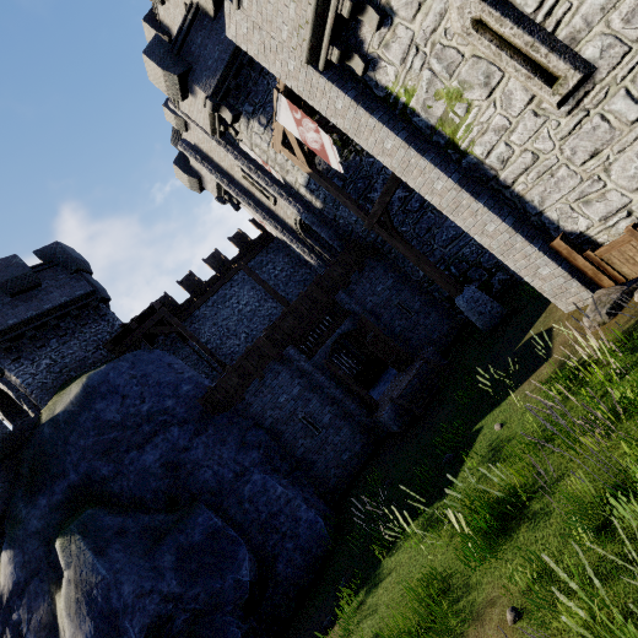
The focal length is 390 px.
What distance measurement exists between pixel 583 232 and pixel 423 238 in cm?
779

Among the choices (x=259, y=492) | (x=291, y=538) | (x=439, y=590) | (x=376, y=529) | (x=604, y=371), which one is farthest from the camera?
(x=259, y=492)

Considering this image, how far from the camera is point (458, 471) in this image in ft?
26.4

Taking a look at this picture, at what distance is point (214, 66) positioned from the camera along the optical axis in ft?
51.5

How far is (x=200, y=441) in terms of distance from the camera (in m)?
12.9

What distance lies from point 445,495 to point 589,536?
136 inches

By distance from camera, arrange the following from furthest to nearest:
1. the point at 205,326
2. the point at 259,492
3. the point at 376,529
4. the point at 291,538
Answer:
the point at 205,326
the point at 259,492
the point at 291,538
the point at 376,529

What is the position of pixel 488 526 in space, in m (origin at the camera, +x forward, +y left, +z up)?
(6.08, -2.58, -3.14)

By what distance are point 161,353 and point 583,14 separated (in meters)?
16.0

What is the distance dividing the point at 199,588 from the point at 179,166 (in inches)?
805

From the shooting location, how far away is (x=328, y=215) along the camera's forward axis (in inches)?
686

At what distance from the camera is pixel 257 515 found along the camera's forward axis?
37.5 ft

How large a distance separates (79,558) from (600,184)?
14.4 meters

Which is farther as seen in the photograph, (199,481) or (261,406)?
(261,406)

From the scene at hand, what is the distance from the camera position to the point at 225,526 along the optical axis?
10983 millimetres

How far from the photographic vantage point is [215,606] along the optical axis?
31.3 ft

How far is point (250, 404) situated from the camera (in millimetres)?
14066

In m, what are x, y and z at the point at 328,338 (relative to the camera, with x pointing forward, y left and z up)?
(15.30, -0.36, -0.70)

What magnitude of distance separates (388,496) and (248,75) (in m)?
16.3

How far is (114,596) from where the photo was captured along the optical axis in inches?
375

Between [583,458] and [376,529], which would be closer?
[583,458]

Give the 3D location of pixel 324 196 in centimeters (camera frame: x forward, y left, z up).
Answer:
(1659, -24, 526)

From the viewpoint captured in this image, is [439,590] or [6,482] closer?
[439,590]
